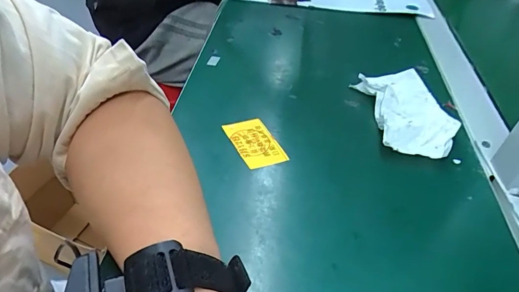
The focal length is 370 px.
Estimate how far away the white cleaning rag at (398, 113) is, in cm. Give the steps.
Edge pixels: (361, 73), (435, 159)
True span ≈ 11.4 cm
Apparent span = √((435 − 361)² + (159 − 73)²) = 113 px
Depth = focal length × true span ÷ apparent span = 370 × 11.4 ÷ 113 = 37.3 cm
